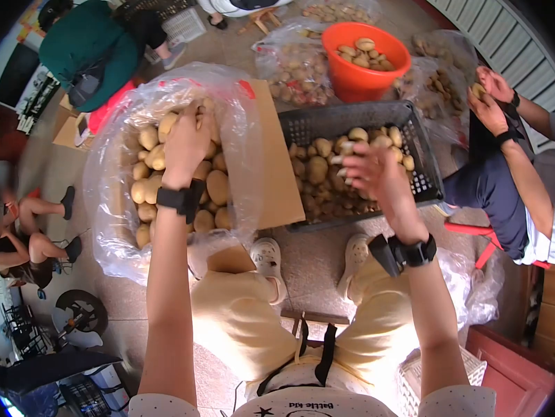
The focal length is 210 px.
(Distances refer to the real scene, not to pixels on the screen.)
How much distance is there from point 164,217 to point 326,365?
427mm

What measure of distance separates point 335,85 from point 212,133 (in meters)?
0.657

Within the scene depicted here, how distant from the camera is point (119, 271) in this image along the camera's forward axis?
1.236 feet

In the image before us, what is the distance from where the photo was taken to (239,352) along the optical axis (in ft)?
1.087

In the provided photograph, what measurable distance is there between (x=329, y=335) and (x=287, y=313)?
0.311 metres

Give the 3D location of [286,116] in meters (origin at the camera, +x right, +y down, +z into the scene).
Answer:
(0.027, -0.270, 0.585)

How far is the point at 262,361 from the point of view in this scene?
0.369 meters

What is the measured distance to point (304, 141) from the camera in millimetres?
738

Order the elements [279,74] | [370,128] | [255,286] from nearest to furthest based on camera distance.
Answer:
[255,286]
[370,128]
[279,74]

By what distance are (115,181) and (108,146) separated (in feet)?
0.471

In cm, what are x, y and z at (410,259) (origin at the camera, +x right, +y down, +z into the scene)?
(18.0, 6.7, 24.2)

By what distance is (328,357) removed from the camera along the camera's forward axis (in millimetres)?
391

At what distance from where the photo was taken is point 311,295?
76.3 centimetres

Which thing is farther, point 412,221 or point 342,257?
point 342,257

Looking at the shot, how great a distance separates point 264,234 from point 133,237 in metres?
0.497

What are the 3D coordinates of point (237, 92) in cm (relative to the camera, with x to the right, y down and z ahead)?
(-8.1, -24.2, 39.2)

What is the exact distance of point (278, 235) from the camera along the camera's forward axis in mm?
816

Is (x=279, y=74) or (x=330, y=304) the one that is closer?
(x=330, y=304)

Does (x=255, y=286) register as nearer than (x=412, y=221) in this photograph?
No

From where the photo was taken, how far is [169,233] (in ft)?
0.807

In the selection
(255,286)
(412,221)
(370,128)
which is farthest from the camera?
(370,128)

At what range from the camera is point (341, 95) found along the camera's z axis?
0.845 meters

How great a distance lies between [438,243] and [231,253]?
33.16 inches
